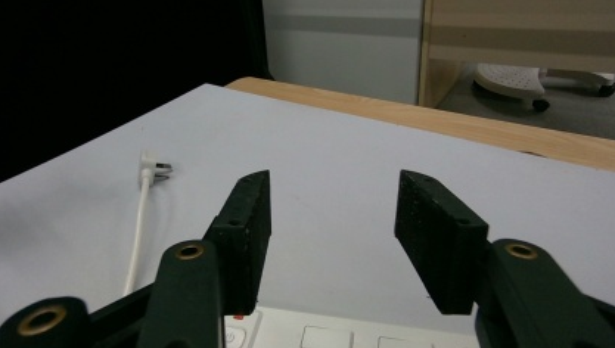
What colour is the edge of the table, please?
Light wood brown.

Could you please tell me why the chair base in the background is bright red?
It's actually whitish, not red.

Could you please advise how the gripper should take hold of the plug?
Please grasp it gently by its solid body rather than by the cord or the metal prongs.

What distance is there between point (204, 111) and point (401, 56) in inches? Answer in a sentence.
I get 43.8 in.

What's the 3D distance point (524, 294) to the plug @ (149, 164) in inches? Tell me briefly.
Roughly 14.8 in in a straight line.

